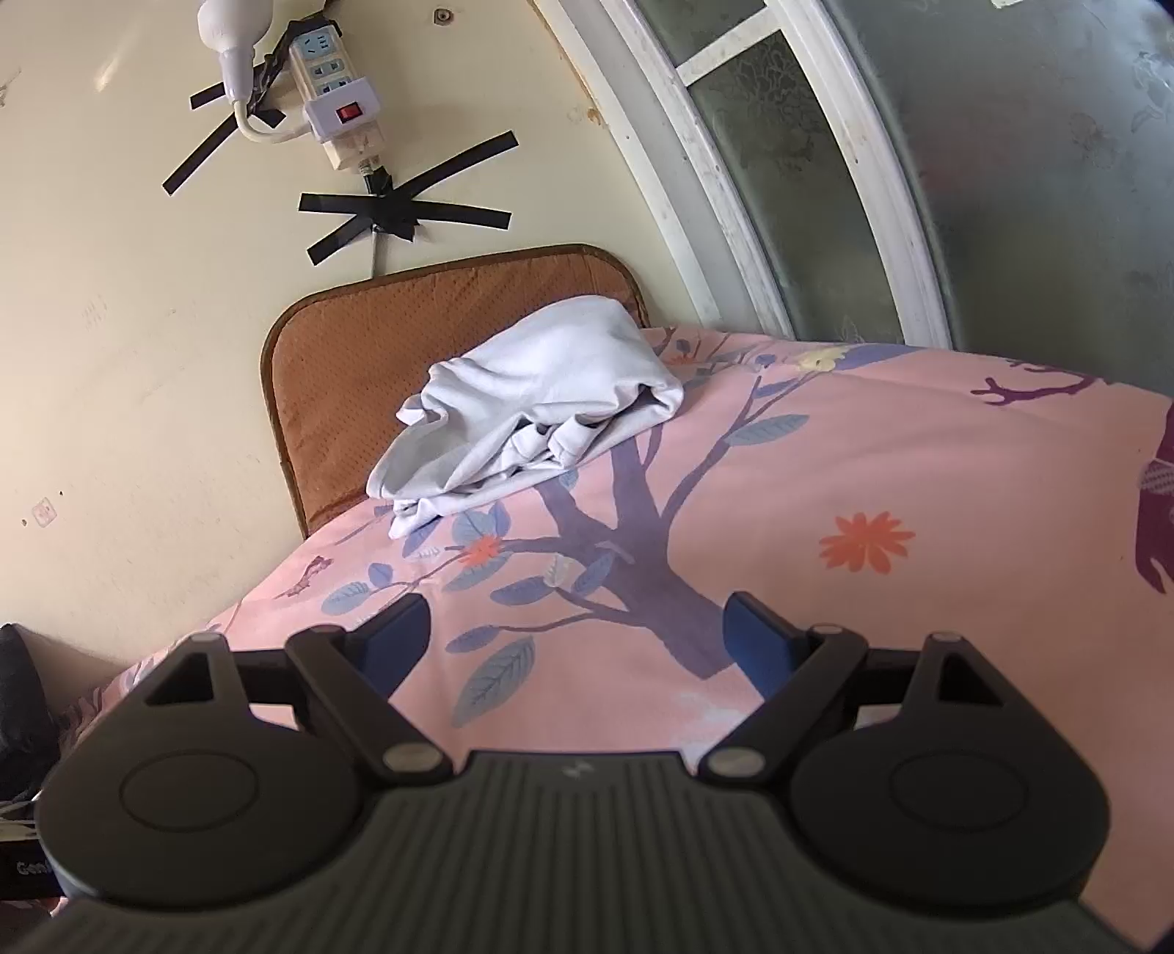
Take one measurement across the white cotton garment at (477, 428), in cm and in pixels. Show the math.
Actual span ≈ 19.0 cm
Endpoints: (367, 485), (645, 343)
Span in the image = √((645 − 367)² + (485 − 343)²) = 312 px
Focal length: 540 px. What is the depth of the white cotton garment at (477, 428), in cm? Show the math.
Depth = focal length × actual span ÷ span in the image = 540 × 19.0 ÷ 312 = 32.9 cm
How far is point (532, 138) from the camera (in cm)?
48.1
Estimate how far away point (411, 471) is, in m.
0.334
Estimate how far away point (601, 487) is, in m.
0.288
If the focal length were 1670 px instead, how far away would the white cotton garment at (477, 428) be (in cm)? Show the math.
Depth = focal length × actual span ÷ span in the image = 1670 × 19.0 ÷ 312 = 101.7 cm
